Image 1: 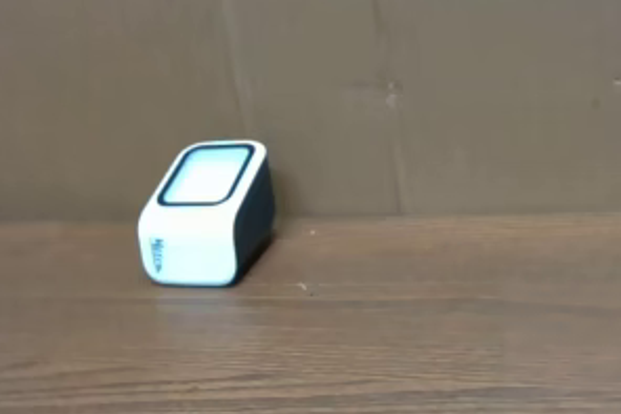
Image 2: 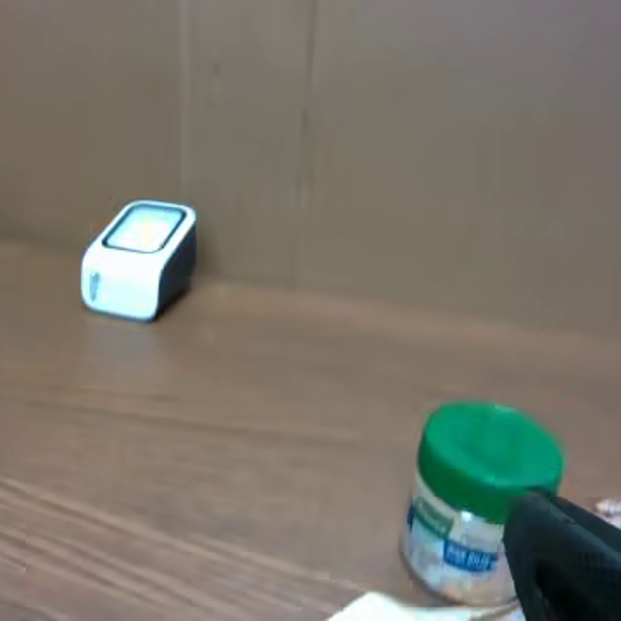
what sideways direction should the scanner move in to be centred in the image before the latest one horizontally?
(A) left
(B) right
(B) right
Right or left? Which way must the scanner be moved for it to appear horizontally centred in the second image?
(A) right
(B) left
(A) right
